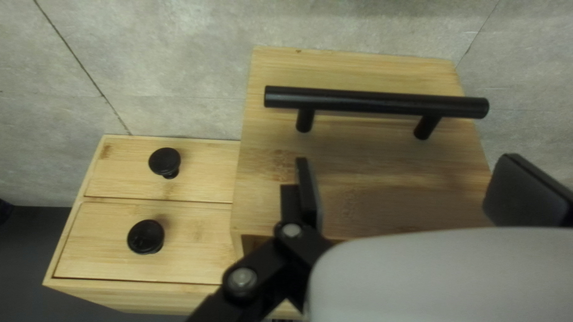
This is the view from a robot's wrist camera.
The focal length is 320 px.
**Question:** How far back from the lens is the round black knob seen at <166, 158>? A rough figure will do. Don't use digits.
**Answer:** Three hundred nineteen millimetres.

**Question:** What does the round black knob seen at <166, 158> measure across? A rough figure will do. Don't use digits.
**Answer:** Thirty millimetres.

**Question:** Is the black handle seen at <434, 106> nearer the camera than the drawer seen at <122, 179>, or is it the reverse?
**Answer:** The black handle.

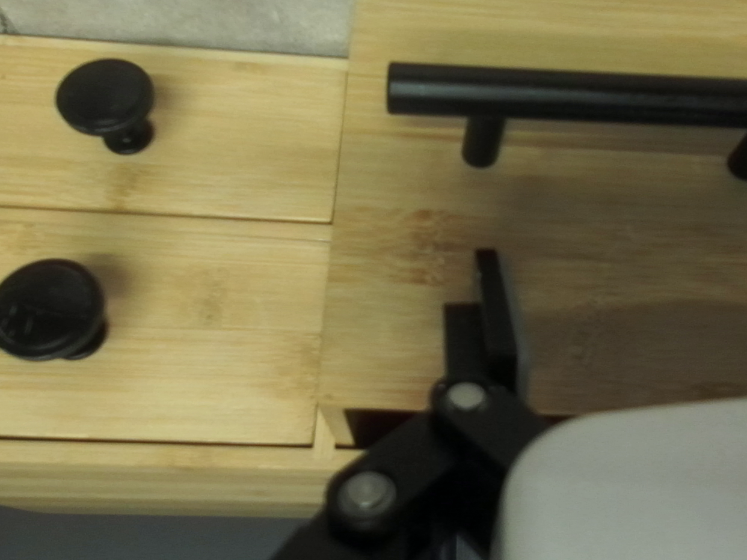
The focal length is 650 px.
**Question:** How far back from the lens is the round black knob seen at <105, 97>? A rough figure will do. Don't use digits.
**Answer:** Two hundred thirteen millimetres.

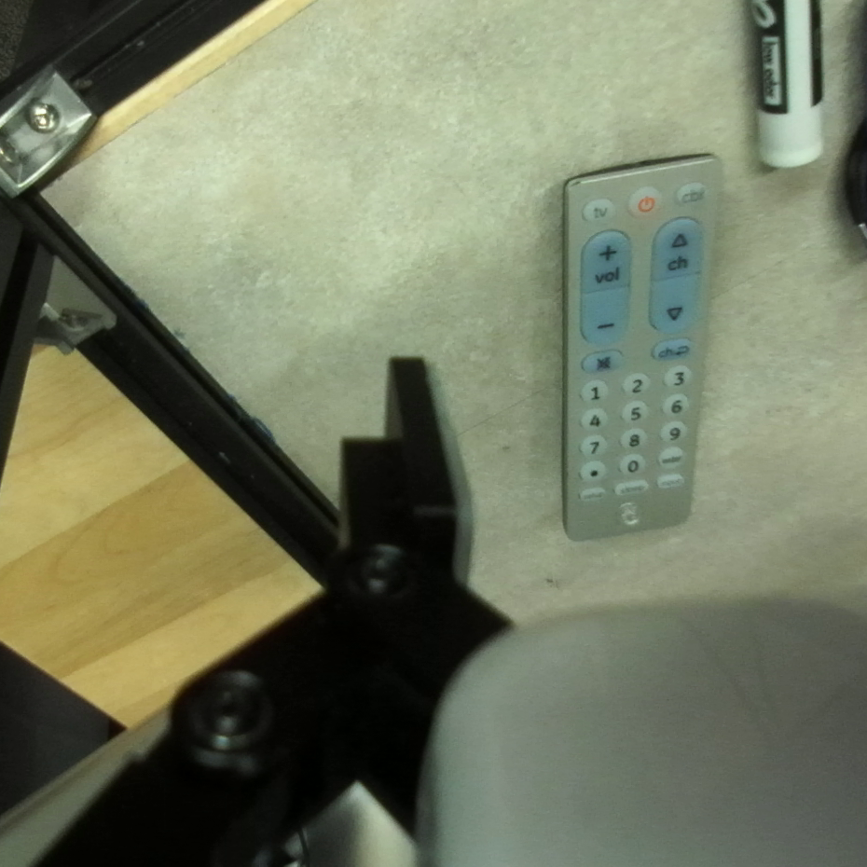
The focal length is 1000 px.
**Question:** How far back from the lens is the remote? A rough figure will do. Don't use digits.
**Answer:** Three hundred eight millimetres.

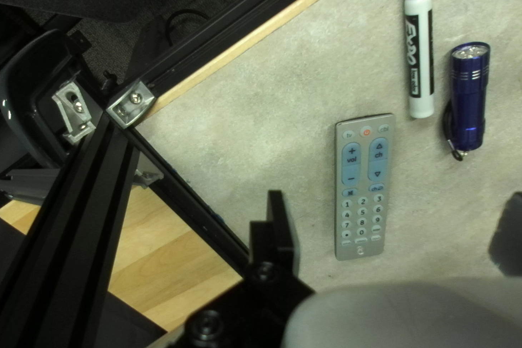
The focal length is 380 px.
**Question:** How far back from the lens is the blue flashlight? A rough figure will do. Don't use digits.
**Answer:** Three hundred six millimetres.

